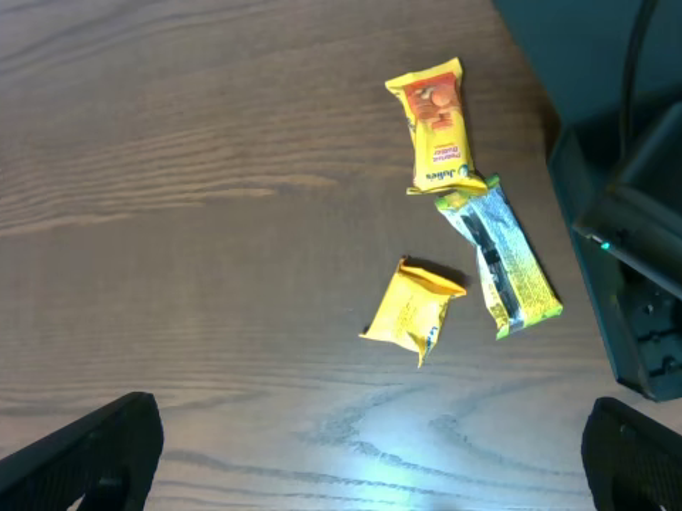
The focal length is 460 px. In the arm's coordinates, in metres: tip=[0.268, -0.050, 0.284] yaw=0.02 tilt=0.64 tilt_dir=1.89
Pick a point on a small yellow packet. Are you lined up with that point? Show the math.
Small yellow packet: pixel (408, 321)
Spot straight below the gripper: (443, 350)
Gap right in the picture ≈ -0.026 m
Gap up in the picture ≈ 0.024 m
Picture right, in the arm's axes = (cos(yaw), sin(yaw)) = (cos(0.02), sin(0.02)) = (1.000, 0.020)
Picture up, in the arm's axes = (-sin(yaw), cos(yaw)) = (-0.020, 1.000)
Move = gap right × picture right + gap up × picture up = -0.026 × (1.000, 0.020) + 0.024 × (-0.020, 1.000) = (-0.026, 0.023) m
Goal = tip + move = (0.268, -0.050) + (-0.026, 0.023) = (0.242, -0.027) m
Distance to move = √((-0.026)² + 0.023²) = 0.035 m
Lined up (within 0.02 m)? 0.035 ≥ 0.02, so no
